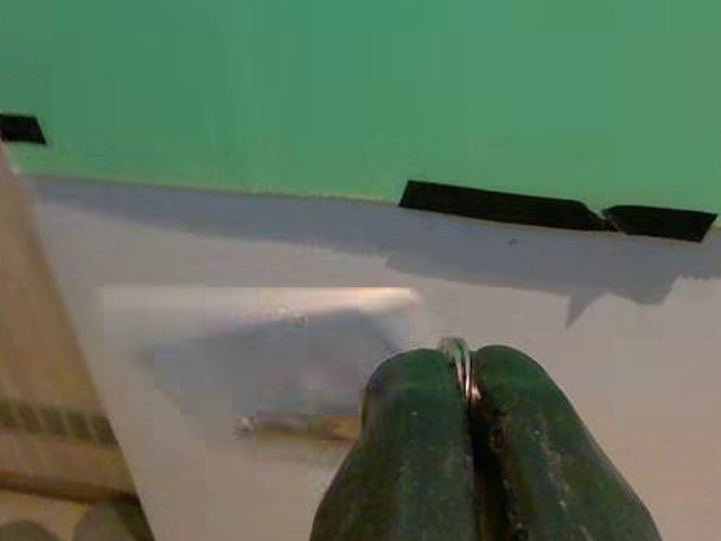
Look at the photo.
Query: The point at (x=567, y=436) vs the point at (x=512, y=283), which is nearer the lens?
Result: Closer: the point at (x=567, y=436)
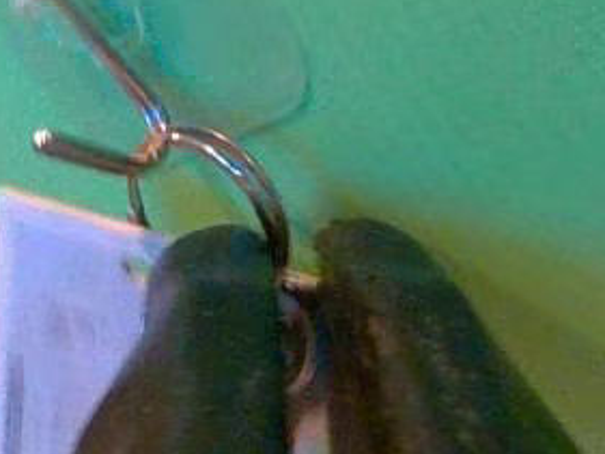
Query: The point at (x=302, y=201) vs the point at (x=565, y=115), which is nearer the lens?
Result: Closer: the point at (x=565, y=115)
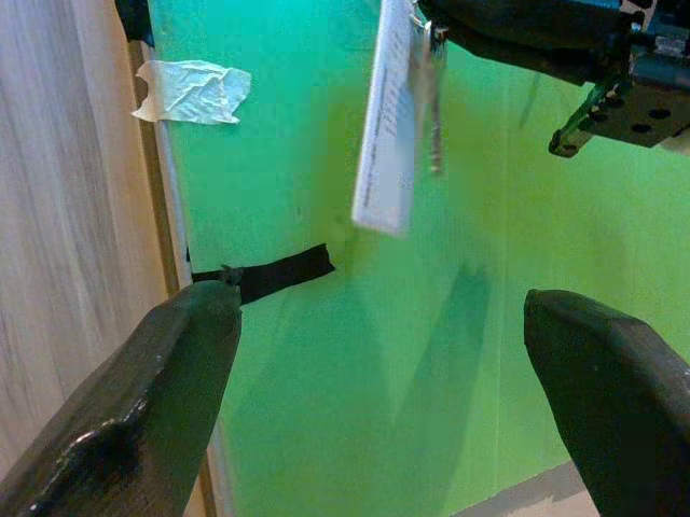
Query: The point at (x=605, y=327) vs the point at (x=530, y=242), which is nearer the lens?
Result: Closer: the point at (x=605, y=327)
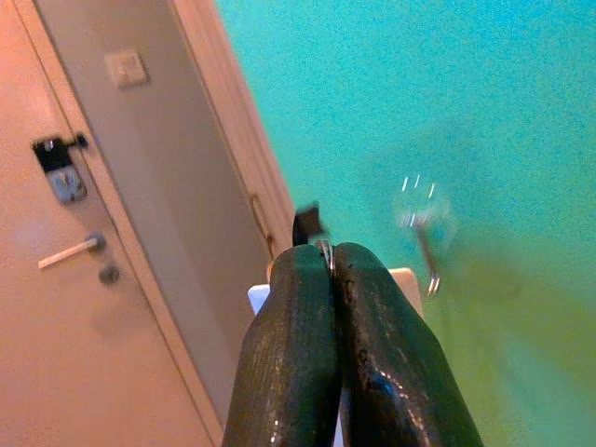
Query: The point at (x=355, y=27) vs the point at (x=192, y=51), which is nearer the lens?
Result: Closer: the point at (x=355, y=27)
